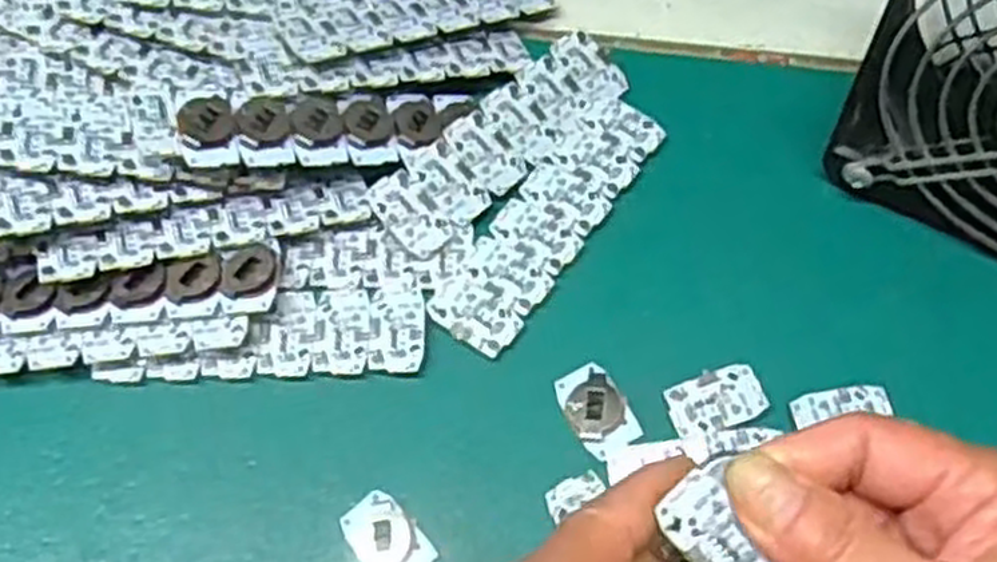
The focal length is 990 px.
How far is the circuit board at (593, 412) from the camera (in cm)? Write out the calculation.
Endpoints: (572, 371), (621, 447)
Real span ≈ 2.8 cm
Apparent span = √((621 - 572)² + (447 - 371)²) = 90 px
Distance from the camera = focal length × real span / apparent span = 990 × 2.8 / 90 = 30.8 cm
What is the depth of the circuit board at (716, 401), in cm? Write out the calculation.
Endpoints: (668, 415), (763, 388)
Real span ≈ 3.1 cm
Apparent span = √((763 - 668)² + (415 - 388)²) = 99 px
Distance from the camera = focal length × real span / apparent span = 990 × 3.1 / 99 = 31.0 cm
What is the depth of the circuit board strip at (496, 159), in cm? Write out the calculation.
Endpoints: (389, 231), (601, 51)
Real span ≈ 9.8 cm
Apparent span = √((601 - 389)² + (231 - 51)²) = 278 px
Distance from the camera = focal length × real span / apparent span = 990 × 9.8 / 278 = 34.9 cm
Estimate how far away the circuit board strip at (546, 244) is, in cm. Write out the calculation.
Endpoints: (628, 104), (454, 338)
Real span ≈ 10.0 cm
Apparent span = √((628 - 454)² + (338 - 104)²) = 292 px
Distance from the camera = focal length × real span / apparent span = 990 × 10.0 / 292 = 33.9 cm
